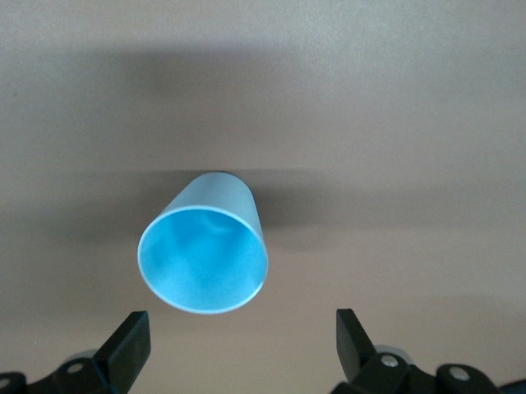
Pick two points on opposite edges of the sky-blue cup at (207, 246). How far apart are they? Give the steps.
Real size ≈ 7.4 cm
Edges: (167, 206), (255, 294)
Size in the image = √((255 - 167)² + (294 - 206)²) = 124 px
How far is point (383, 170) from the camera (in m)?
0.249
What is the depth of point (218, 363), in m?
0.340
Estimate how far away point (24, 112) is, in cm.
22.8
